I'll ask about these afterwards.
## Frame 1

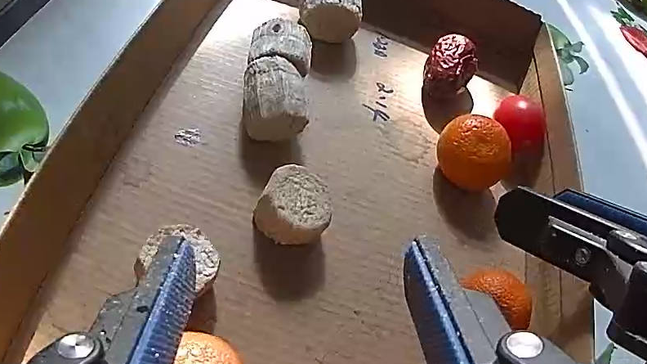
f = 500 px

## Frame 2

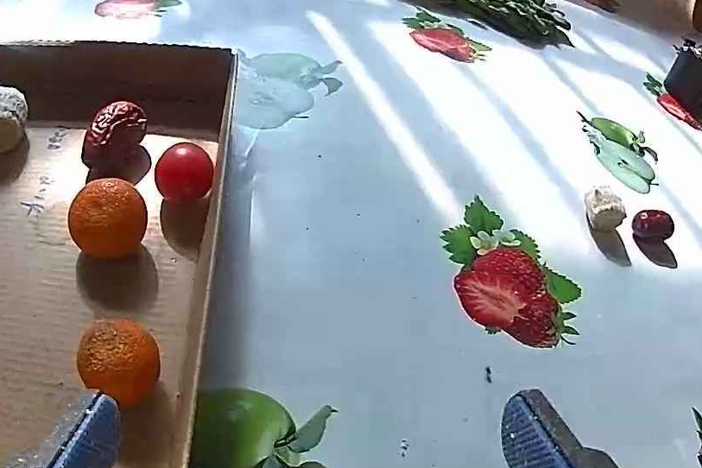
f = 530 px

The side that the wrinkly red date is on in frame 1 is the right.
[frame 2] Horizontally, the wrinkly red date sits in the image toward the left.
